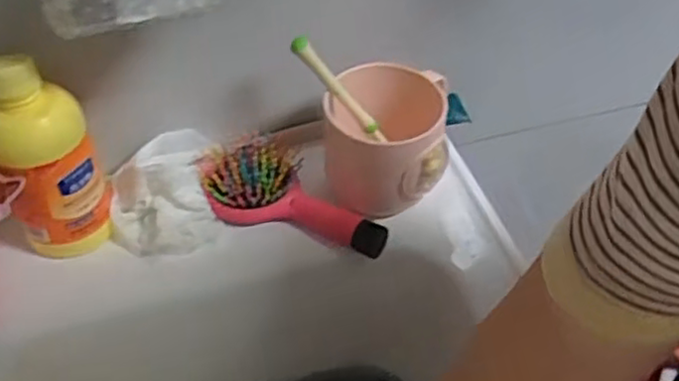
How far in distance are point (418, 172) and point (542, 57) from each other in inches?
8.82

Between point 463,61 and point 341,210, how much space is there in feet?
0.625

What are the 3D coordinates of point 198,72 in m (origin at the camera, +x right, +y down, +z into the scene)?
(-0.102, -0.085, 0.508)

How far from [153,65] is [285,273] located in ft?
0.563

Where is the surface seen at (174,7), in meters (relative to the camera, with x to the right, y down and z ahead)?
(-0.091, -0.101, 0.390)

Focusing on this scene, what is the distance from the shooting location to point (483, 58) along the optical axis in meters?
0.611

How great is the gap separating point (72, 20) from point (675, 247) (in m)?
0.312

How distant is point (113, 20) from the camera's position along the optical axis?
0.381m

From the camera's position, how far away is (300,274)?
503 mm

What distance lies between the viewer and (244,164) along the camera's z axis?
1.687 feet

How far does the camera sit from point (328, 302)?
514 mm

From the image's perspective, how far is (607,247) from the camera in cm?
27.5

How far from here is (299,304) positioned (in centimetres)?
51.0

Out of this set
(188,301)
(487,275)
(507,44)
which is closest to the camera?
(188,301)

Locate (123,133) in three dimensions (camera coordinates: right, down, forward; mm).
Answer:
(-161, -43, 528)

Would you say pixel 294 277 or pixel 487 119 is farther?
pixel 487 119

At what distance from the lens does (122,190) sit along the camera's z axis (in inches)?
19.87

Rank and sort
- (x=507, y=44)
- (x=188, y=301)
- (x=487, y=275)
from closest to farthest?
(x=188, y=301) < (x=487, y=275) < (x=507, y=44)

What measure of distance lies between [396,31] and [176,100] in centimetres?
17.9

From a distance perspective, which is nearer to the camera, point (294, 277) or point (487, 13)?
point (294, 277)

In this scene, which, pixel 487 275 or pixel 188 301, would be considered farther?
pixel 487 275

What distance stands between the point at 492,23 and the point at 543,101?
11.9cm

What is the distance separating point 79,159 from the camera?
1.472ft
